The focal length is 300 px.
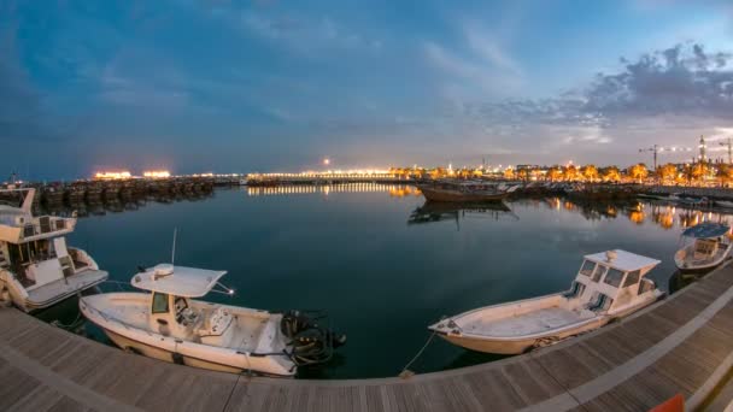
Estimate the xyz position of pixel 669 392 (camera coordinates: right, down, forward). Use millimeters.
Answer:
(5968, 3667, 5887)

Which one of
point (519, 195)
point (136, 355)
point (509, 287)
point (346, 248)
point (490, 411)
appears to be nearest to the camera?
point (490, 411)

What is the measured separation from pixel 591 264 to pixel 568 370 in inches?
226

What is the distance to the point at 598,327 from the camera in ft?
29.2

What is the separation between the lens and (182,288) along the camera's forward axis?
7605 mm

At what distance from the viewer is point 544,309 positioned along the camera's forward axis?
9812 millimetres

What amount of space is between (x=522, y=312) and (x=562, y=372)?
3.18 m

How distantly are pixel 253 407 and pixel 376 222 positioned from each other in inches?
1246

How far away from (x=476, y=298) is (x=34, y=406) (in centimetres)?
1444

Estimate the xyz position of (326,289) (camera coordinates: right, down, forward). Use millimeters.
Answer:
(-2095, 4347, 15516)

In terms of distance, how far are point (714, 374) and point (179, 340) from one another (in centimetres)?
1205

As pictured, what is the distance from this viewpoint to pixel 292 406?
5539mm

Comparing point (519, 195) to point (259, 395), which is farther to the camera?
point (519, 195)

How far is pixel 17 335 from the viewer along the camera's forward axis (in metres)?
7.54

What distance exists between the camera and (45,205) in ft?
156

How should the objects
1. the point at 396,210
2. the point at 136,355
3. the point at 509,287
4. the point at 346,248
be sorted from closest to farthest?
the point at 136,355 → the point at 509,287 → the point at 346,248 → the point at 396,210

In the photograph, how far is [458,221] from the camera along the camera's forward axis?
36406 millimetres

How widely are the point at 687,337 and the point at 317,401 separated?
925 centimetres

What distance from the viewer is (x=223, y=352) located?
23.0 feet

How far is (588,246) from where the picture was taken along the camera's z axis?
24297mm

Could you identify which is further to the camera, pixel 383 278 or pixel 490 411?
pixel 383 278

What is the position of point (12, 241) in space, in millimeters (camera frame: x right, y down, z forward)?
(-13995, 1407, 11828)

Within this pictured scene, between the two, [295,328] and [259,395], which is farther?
[295,328]
